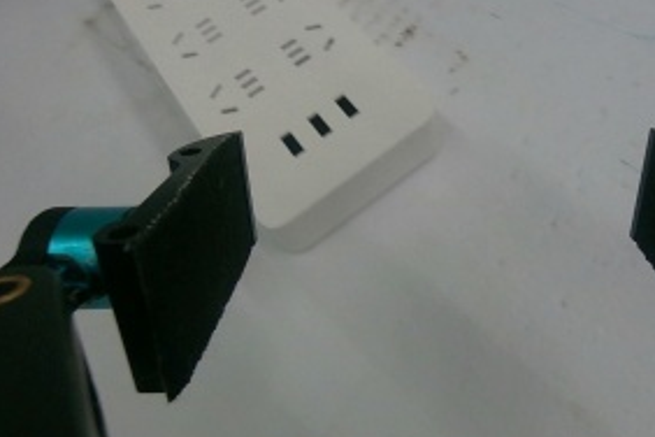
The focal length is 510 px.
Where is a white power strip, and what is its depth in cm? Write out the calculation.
Position in the image: (272, 68)
Edge pixels: (186, 108), (339, 10)
Apparent span = sqrt((339 - 186)**2 + (108 - 10)**2) = 182 px
Actual span ~ 8.2 cm
Depth = focal length * actual span / apparent span = 510 * 8.2 / 182 = 23.0 cm
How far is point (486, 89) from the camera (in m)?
0.241
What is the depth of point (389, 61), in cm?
21.7
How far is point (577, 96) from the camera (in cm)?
23.2
